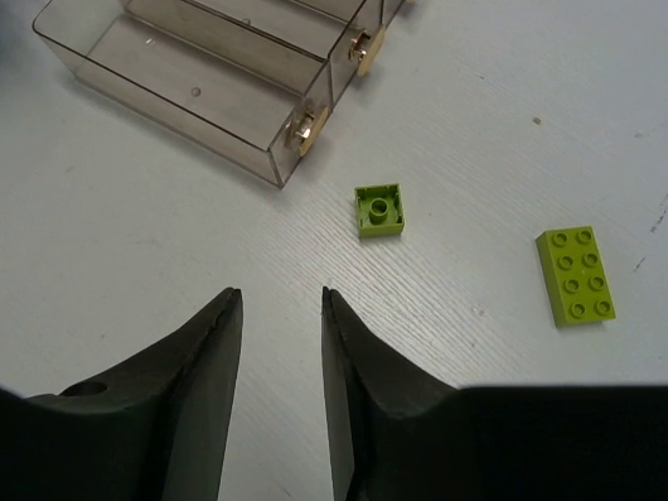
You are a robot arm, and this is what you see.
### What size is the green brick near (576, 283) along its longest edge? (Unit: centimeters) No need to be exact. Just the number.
6

